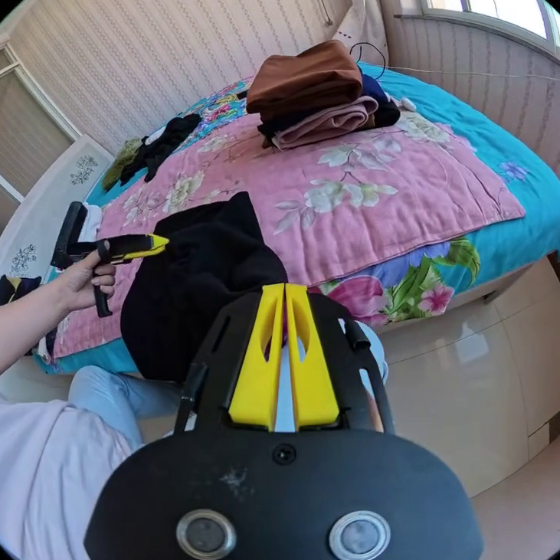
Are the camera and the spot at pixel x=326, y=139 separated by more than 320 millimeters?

Yes

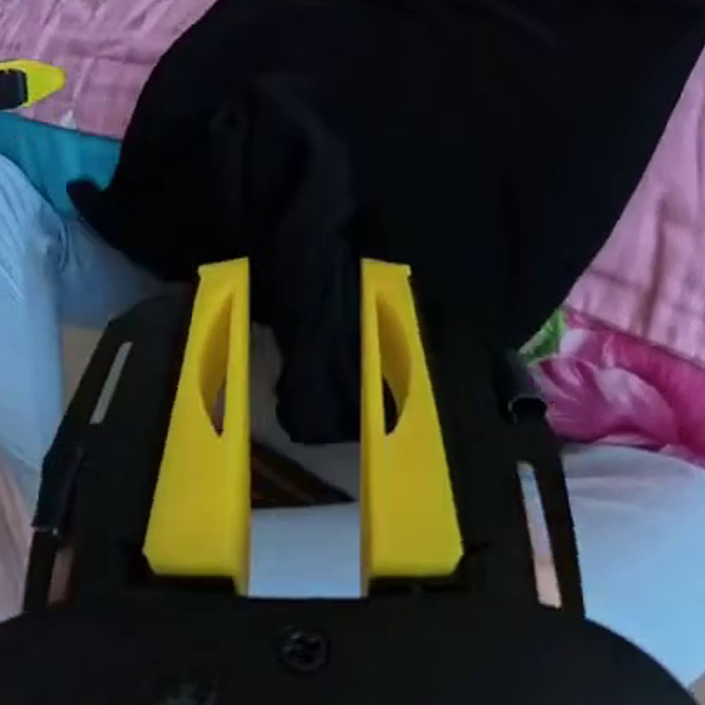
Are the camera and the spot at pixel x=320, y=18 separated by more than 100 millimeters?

Yes

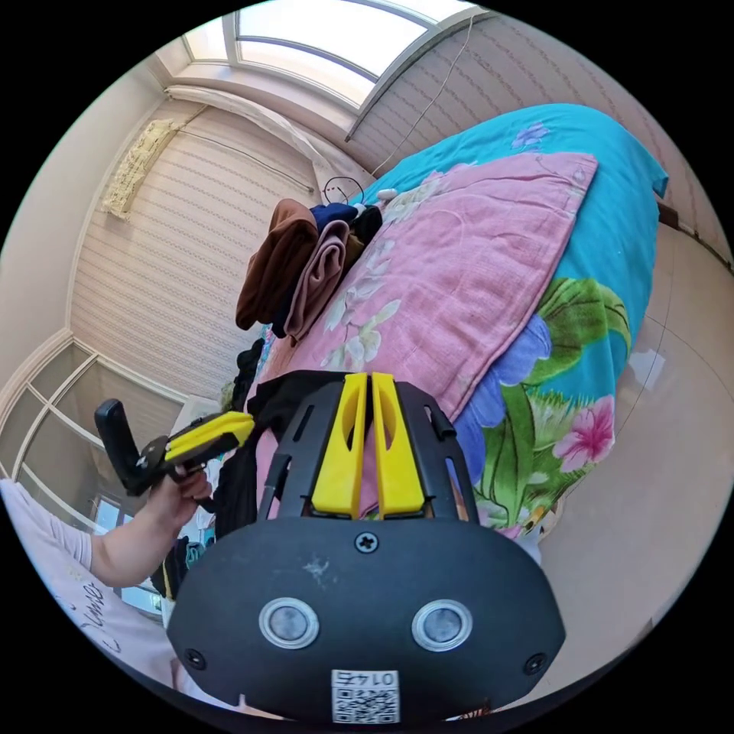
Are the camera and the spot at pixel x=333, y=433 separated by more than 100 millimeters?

No

